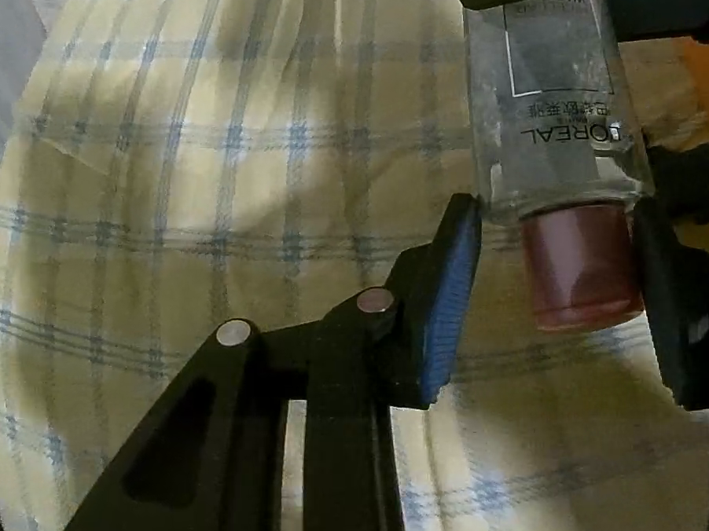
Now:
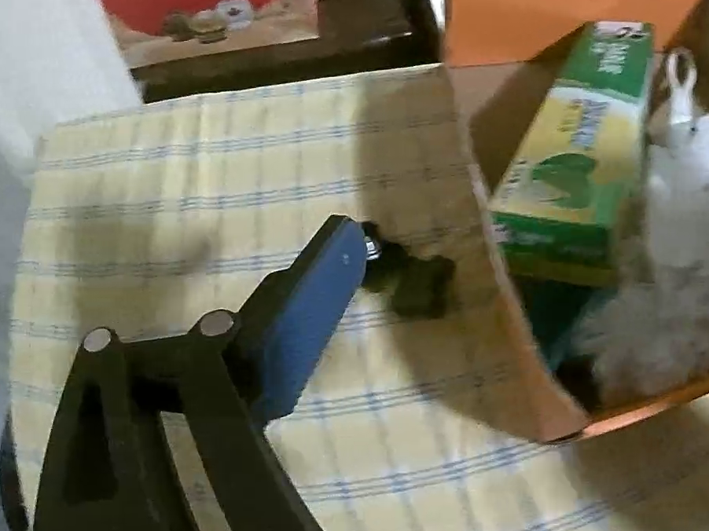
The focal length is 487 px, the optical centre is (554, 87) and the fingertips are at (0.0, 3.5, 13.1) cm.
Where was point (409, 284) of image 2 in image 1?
[665, 180]
